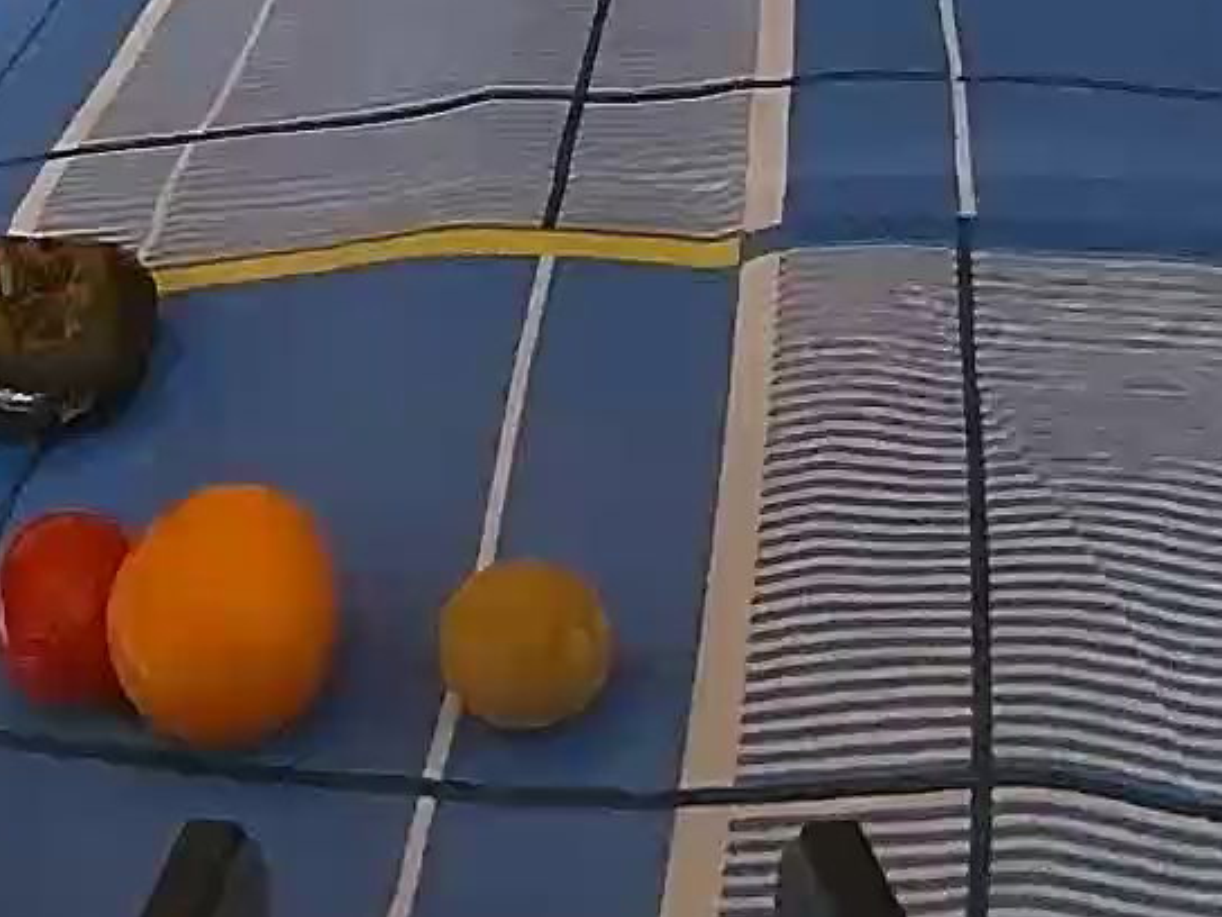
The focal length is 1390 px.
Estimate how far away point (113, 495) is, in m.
0.244
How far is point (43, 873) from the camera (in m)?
0.196
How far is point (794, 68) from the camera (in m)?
0.277
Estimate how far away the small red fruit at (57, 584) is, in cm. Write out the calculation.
Real size ≈ 3.1 cm
Opposite edges: (51, 704), (62, 511)
Apparent size = sqrt((62 - 51)^2 + (704 - 511)^2) = 193 px
Distance = focal length * real size / apparent size = 1390 * 3.1 / 193 = 22.3 cm
